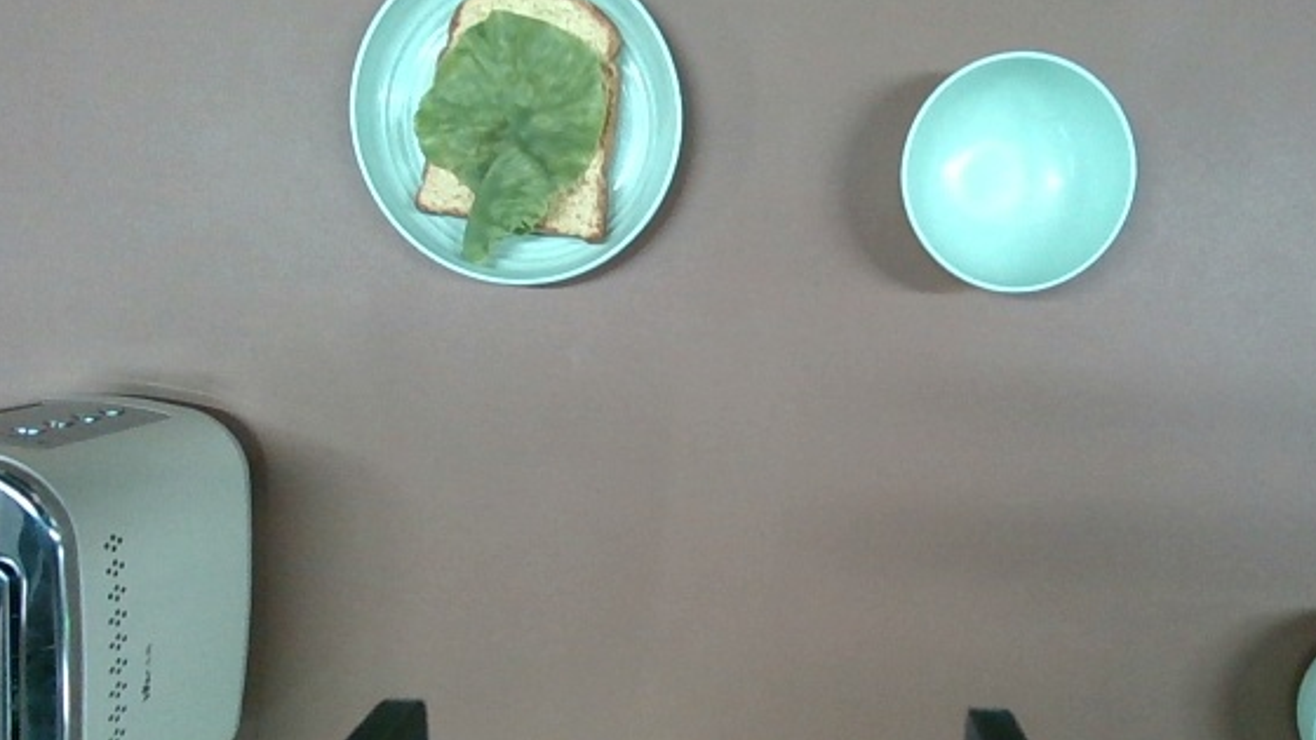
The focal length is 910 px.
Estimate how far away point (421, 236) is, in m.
0.559
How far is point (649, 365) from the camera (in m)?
0.592
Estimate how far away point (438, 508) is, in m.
0.606
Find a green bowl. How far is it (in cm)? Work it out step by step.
Pixel: (1021, 167)
Endpoints: (934, 257), (1103, 87)
Apparent size = √((1103 − 934)² + (257 − 87)²) = 240 px
Actual size ≈ 13.5 cm
Distance from the camera = focal length × actual size ÷ apparent size = 910 × 13.5 ÷ 240 = 51.2 cm
